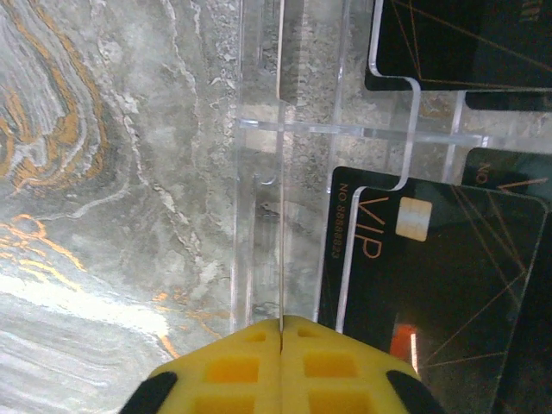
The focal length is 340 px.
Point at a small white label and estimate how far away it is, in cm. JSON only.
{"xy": [415, 211], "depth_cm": 8.9}
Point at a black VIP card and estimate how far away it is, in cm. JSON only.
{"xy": [520, 172], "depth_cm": 8.1}
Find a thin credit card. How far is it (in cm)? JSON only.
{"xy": [443, 252], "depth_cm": 8.6}
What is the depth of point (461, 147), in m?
0.089
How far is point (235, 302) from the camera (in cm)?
13.6
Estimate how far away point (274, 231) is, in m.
0.132
